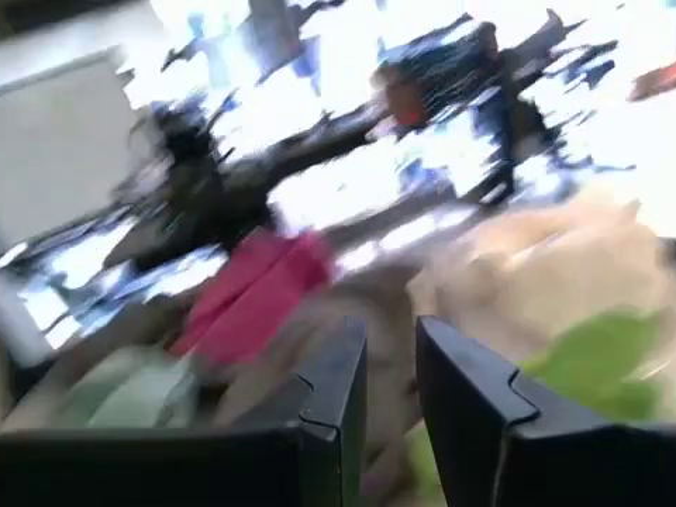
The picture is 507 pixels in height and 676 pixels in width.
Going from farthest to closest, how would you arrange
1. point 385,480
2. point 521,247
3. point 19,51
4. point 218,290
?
point 19,51
point 218,290
point 521,247
point 385,480

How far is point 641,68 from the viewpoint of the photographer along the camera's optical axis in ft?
10.081

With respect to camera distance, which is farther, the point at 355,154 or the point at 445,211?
the point at 355,154

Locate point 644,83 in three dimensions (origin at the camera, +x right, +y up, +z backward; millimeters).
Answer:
(2178, 1206, -3138)

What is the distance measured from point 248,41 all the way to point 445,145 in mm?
1263

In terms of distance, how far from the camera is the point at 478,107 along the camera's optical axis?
107.12 inches

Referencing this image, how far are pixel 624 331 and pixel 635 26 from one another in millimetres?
3674

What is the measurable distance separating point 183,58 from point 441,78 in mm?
1430

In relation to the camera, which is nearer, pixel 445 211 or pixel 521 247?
pixel 521 247

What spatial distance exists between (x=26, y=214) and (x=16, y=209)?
0.151ft

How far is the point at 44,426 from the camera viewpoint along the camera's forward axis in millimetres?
427

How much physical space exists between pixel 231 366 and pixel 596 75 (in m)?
3.408

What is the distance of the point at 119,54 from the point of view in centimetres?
229.0

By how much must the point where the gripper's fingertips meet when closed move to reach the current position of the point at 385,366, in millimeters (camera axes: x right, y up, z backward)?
(24, -71, -248)

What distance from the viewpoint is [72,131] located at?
7.157 ft

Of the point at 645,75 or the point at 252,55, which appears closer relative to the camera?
the point at 252,55

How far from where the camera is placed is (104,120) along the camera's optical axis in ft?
7.282

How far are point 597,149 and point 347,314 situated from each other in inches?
129.90

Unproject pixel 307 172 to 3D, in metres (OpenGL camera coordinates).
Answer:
(-0.080, 0.217, -1.221)

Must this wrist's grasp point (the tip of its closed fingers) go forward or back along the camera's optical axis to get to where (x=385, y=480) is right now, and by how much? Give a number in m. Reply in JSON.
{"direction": "forward", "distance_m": 0.167}

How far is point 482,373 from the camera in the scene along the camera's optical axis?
0.073 metres

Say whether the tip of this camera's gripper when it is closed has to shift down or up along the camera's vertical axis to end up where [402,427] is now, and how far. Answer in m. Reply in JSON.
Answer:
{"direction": "down", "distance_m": 0.101}

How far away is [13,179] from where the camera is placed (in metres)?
2.146

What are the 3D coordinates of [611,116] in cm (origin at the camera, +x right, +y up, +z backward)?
(193.7, 97.1, -313.3)

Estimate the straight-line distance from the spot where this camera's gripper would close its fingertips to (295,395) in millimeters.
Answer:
47

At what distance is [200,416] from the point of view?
0.443 meters

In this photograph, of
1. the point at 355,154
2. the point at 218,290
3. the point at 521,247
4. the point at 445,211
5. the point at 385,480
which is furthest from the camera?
the point at 355,154
